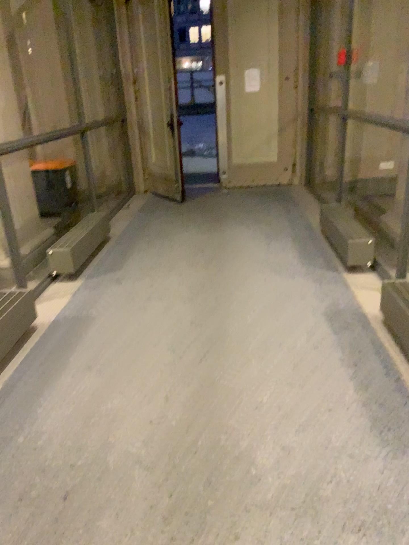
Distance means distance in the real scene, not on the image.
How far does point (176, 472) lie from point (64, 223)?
134 inches

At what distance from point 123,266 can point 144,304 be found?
0.79 m

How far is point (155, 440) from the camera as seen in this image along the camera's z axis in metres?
1.95

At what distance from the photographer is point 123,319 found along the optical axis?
2.98m

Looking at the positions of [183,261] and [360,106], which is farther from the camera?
[360,106]

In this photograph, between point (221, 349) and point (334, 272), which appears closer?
point (221, 349)

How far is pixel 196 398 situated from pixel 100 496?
2.14 feet

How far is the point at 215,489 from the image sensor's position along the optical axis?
5.59 feet

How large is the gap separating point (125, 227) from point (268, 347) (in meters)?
2.73

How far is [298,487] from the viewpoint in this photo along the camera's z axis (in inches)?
66.6

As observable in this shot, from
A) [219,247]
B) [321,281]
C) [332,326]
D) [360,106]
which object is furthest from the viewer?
[360,106]

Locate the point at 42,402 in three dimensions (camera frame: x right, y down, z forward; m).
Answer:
(-0.79, 0.67, 2.23)

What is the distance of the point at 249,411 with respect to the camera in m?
2.10

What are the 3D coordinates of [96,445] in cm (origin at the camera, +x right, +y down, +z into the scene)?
(-46, 77, 195)

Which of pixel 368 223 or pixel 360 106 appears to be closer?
pixel 368 223

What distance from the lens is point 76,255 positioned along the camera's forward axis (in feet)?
12.5

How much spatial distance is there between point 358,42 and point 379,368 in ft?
11.4

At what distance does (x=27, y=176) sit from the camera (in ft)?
11.0

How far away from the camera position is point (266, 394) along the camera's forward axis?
221cm

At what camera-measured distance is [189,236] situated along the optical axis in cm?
448

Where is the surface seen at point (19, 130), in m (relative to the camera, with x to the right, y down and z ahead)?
(-1.61, -1.19, 3.94)

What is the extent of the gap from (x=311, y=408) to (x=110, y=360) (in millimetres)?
1131

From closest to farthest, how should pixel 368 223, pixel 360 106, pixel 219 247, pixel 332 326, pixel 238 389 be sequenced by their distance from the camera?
pixel 238 389 → pixel 332 326 → pixel 368 223 → pixel 219 247 → pixel 360 106
